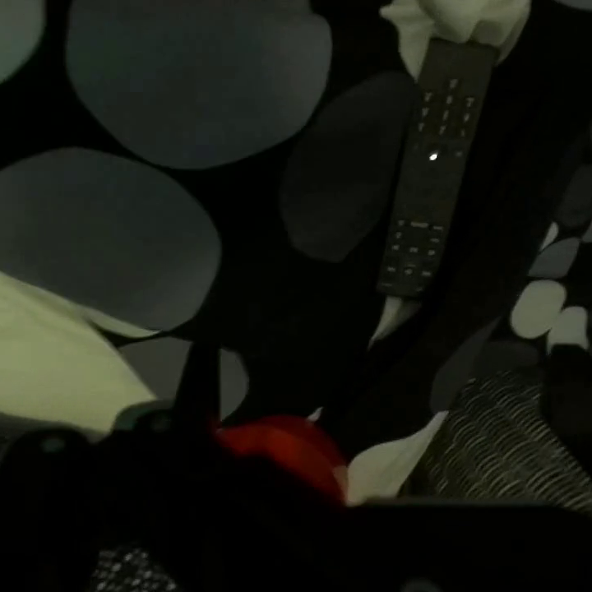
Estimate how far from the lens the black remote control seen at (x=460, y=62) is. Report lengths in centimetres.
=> Roughly 34.6 centimetres.
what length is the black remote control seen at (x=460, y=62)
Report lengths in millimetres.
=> Roughly 157 millimetres.
